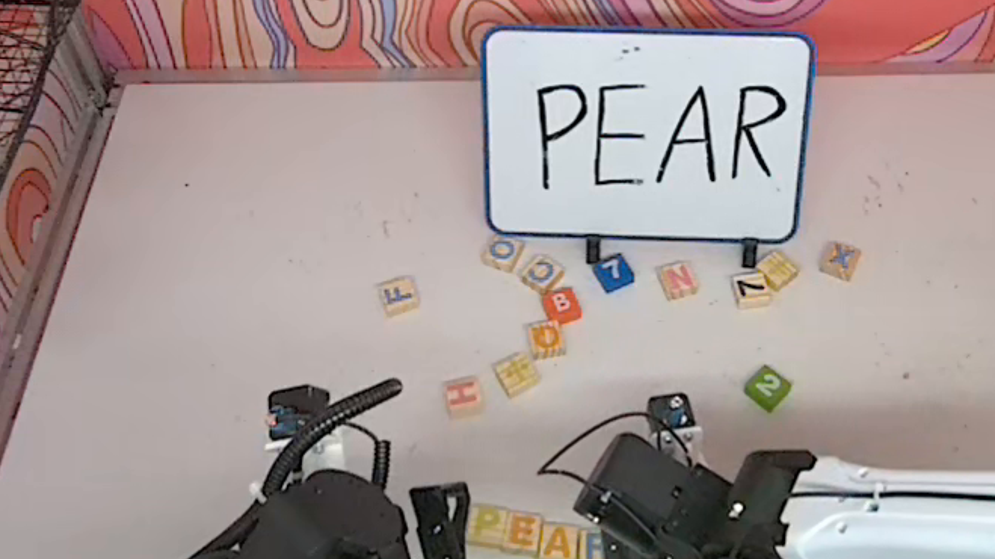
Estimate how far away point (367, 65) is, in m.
1.259
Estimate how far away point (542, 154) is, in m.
1.036
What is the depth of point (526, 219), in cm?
106.3
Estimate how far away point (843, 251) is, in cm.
106.0
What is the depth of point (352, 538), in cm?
55.5
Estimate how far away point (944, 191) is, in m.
1.124
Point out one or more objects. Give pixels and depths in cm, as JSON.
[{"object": "whiteboard with PEAR text", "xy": [592, 135], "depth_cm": 102.4}]
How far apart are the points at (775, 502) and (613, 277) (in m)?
0.433
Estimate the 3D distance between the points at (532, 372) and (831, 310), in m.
0.294
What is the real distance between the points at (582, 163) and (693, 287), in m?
0.157
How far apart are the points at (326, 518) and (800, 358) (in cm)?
56.1
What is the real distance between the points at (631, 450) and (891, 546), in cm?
18.7
